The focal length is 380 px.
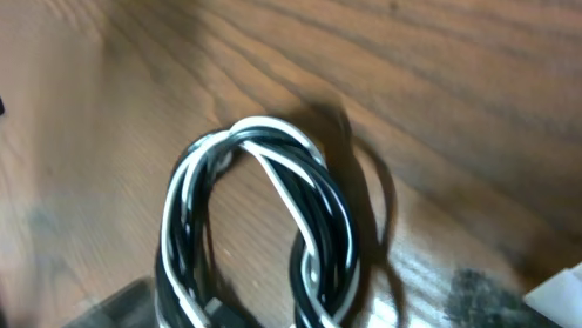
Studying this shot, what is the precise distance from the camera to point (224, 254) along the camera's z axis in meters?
0.193

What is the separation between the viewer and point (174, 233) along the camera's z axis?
0.196 metres

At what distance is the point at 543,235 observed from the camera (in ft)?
0.334

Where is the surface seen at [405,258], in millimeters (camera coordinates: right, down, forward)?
(39, 32, 128)

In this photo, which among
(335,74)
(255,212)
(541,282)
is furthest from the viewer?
(255,212)

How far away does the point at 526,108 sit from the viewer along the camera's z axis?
0.108m

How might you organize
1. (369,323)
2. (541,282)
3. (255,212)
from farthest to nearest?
(255,212) → (369,323) → (541,282)

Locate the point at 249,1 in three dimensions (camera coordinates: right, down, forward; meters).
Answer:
(-0.021, -0.082, 0.196)

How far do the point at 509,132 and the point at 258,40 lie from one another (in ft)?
0.403

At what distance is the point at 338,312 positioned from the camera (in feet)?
0.433

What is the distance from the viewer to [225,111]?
0.201 meters

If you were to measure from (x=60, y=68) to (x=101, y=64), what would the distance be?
10.7 centimetres

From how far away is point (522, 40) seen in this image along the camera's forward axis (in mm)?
110

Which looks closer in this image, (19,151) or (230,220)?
(230,220)

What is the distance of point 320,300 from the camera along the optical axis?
5.02 inches

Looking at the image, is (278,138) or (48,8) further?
(48,8)

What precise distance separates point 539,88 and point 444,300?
0.069m

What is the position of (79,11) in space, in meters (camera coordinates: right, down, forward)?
(-0.203, -0.146, 0.371)

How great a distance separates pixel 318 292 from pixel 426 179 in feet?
0.172

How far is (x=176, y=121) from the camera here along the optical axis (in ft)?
0.768

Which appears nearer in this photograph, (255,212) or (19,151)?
(255,212)

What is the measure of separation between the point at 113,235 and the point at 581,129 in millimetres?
285

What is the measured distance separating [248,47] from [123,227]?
0.162 meters
